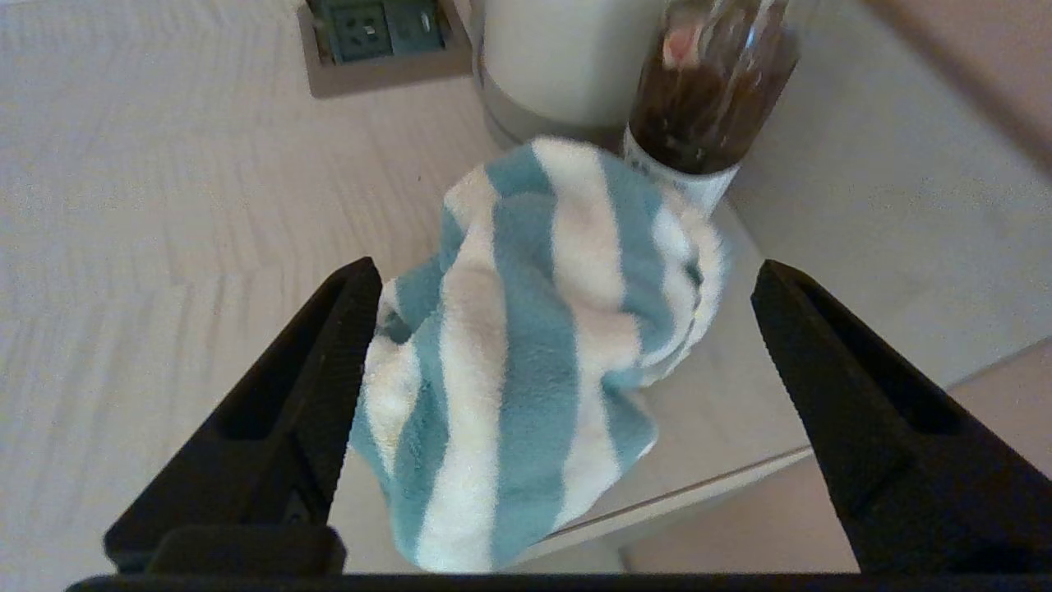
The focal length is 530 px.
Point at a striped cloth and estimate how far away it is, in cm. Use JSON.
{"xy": [553, 311], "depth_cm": 20.4}
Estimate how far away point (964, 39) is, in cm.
21.8
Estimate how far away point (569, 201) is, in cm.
24.0
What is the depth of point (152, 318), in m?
0.306
